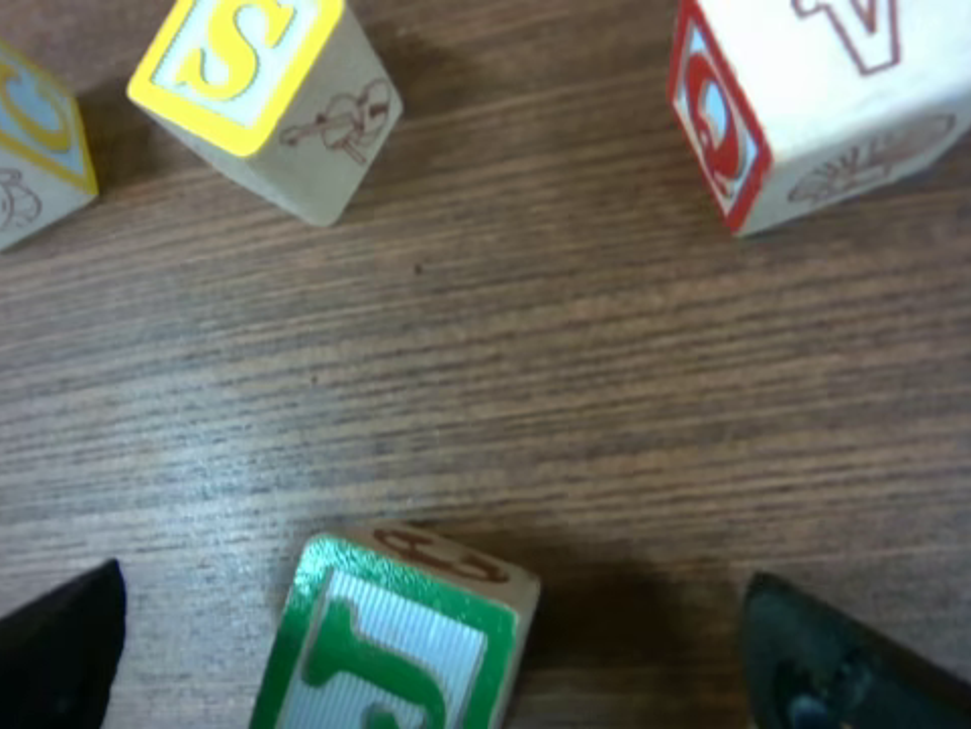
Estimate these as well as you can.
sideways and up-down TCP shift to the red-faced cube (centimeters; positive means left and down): (-4.9, -6.8)
